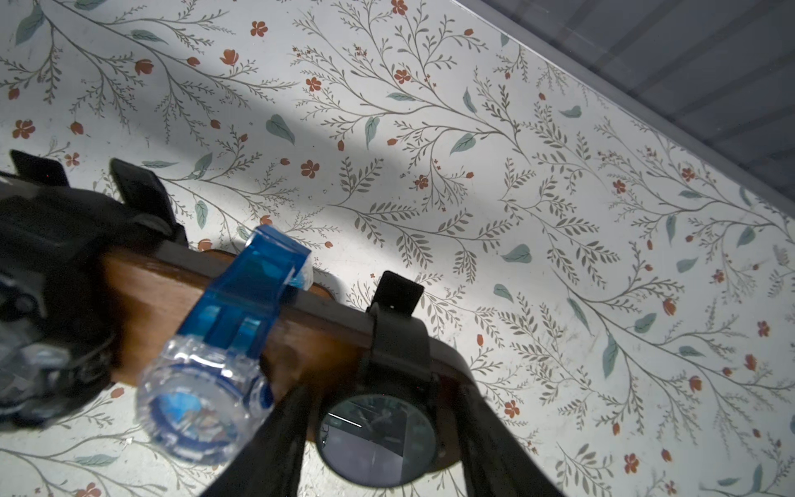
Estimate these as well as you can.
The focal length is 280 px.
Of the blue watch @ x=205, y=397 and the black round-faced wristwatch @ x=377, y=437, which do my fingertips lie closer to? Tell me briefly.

The answer is the black round-faced wristwatch.

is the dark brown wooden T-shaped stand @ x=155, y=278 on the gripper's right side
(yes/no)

No.

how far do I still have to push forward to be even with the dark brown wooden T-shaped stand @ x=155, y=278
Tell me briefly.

About 0.9cm, forward only.

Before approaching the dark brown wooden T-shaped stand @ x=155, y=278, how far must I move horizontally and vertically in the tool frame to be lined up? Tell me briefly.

Go 7.1cm left and 4.1cm up.

